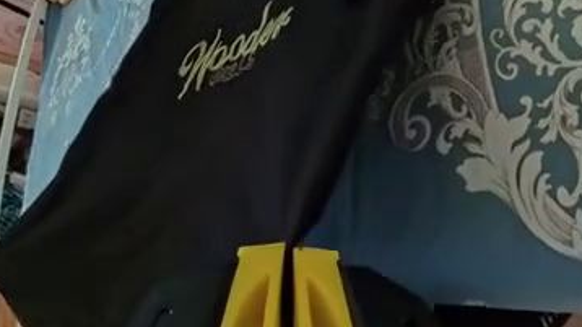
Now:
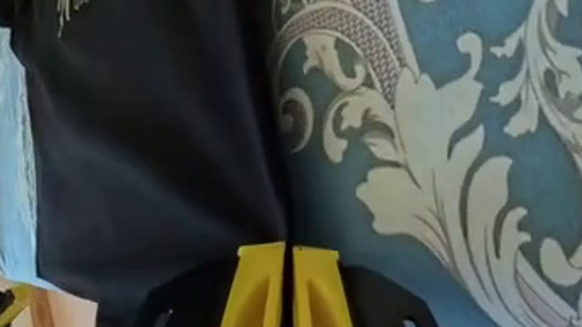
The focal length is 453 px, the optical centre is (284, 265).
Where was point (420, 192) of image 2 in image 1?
[494, 168]
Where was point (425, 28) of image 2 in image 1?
[505, 91]
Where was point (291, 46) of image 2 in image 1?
[420, 92]
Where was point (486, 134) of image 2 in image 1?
[532, 141]
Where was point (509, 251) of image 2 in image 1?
[540, 194]
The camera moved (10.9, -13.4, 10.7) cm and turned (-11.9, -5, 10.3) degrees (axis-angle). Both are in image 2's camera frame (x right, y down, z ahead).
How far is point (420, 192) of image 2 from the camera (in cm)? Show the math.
In image 1: (494, 168)
Lens distortion: too large to triangulate
Estimated depth ≈ 16.9 cm
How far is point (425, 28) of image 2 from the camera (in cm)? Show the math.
In image 1: (505, 91)
Lens distortion: too large to triangulate
Estimated depth ≈ 15.5 cm
